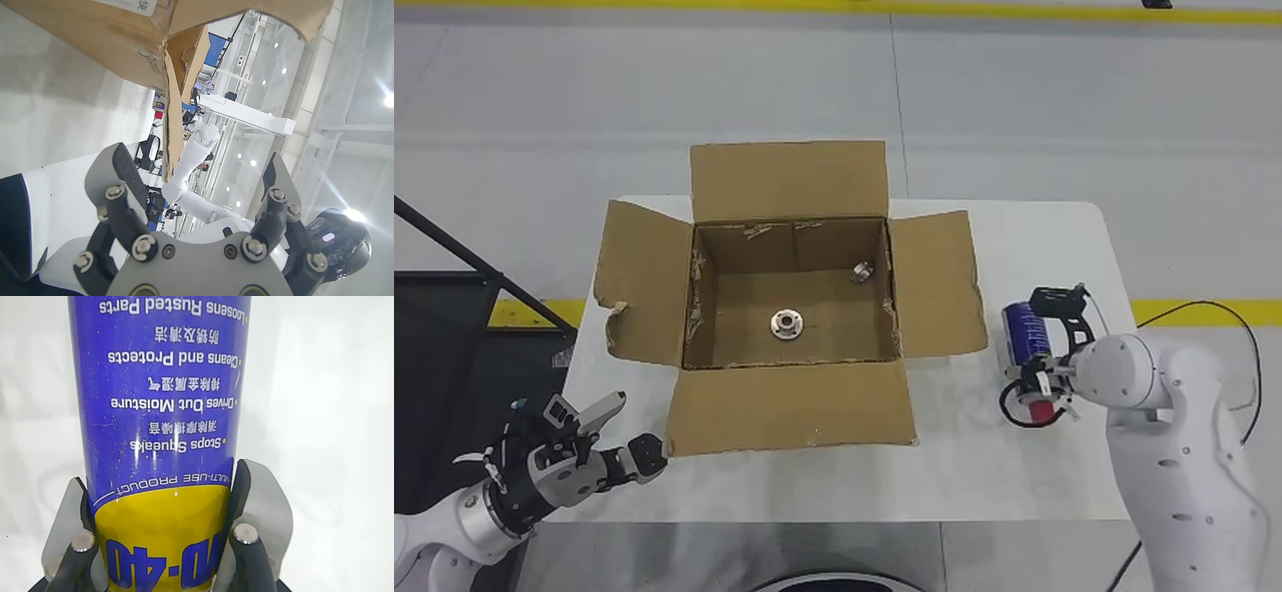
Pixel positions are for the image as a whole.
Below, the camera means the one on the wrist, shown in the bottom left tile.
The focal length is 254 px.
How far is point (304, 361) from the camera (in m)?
0.148
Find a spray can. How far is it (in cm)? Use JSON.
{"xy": [161, 345], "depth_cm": 6.8}
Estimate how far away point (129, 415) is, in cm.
7.6
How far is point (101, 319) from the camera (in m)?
0.069
